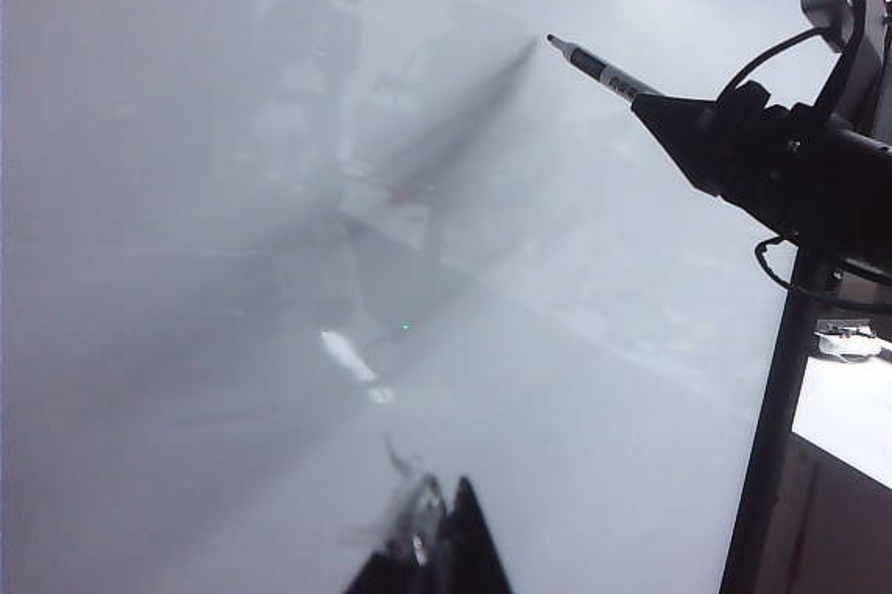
the whiteboard seen at [323, 215] left/right of gripper: left
the whiteboard seen at [323, 215] approach depth from the gripper tips (cm): 28.0
